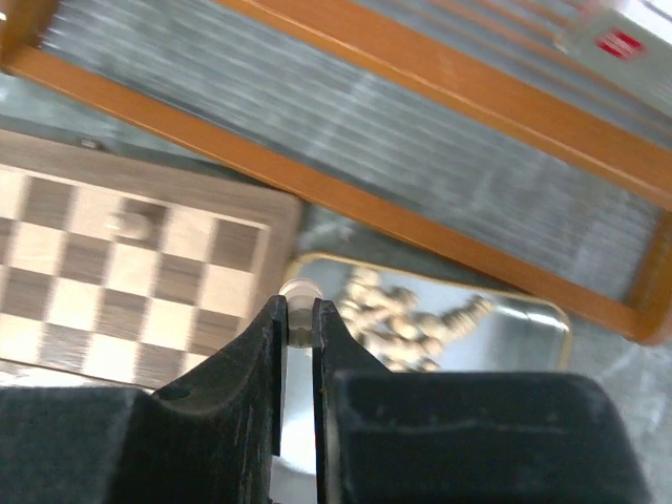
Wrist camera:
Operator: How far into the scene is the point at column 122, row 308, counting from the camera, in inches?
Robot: ~11.5 in.
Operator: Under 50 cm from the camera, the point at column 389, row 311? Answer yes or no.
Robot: Yes.
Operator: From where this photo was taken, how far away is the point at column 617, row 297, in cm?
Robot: ~35.9 cm.
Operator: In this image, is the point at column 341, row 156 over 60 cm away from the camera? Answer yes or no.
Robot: No.
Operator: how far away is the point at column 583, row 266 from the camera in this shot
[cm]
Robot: ~35.5 cm.
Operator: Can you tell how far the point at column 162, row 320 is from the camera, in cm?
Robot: ~29.4 cm.
